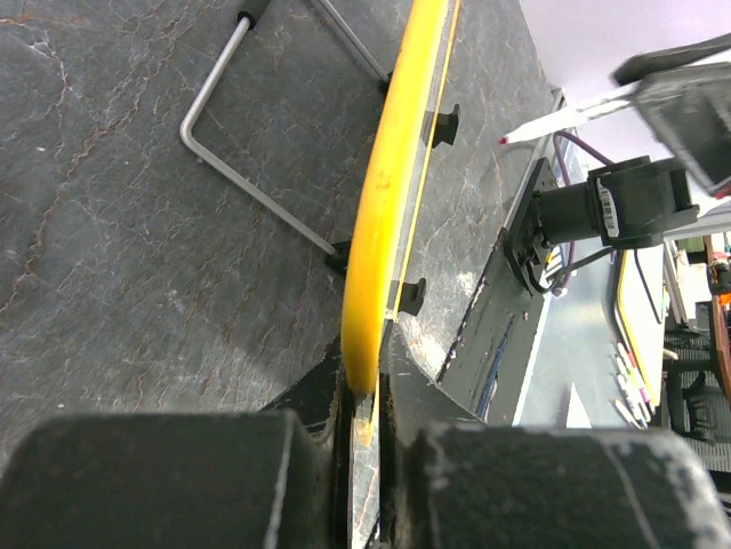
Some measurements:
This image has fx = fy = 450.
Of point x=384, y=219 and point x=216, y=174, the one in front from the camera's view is point x=384, y=219.
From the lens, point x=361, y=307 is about 8.6 centimetres away.
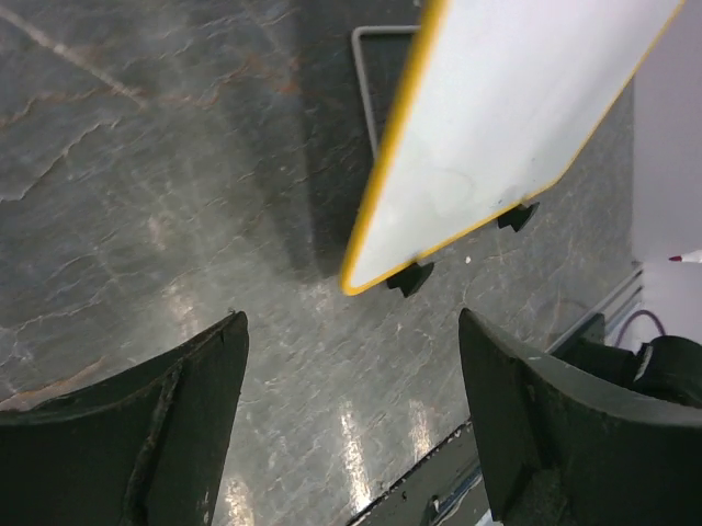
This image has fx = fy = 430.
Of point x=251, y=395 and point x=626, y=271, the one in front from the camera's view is point x=251, y=395.
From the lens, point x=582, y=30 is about 23.4 centimetres away.
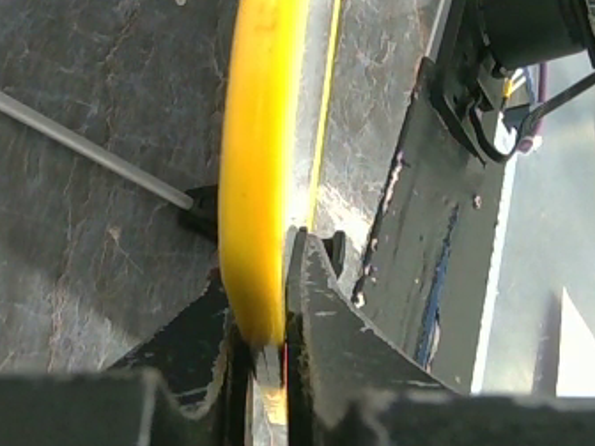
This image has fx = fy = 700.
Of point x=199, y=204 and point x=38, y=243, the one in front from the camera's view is point x=38, y=243.
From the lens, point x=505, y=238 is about 47.7 centimetres away.
